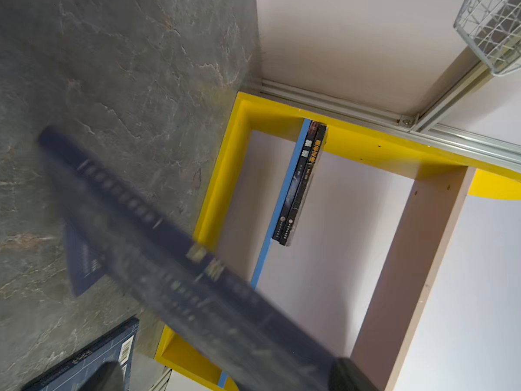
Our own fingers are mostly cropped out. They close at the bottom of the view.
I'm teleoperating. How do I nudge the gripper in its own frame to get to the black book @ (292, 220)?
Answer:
Move the gripper 13 cm to the right, 16 cm down and 39 cm forward.
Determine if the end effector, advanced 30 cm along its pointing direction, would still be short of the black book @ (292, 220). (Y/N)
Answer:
Y
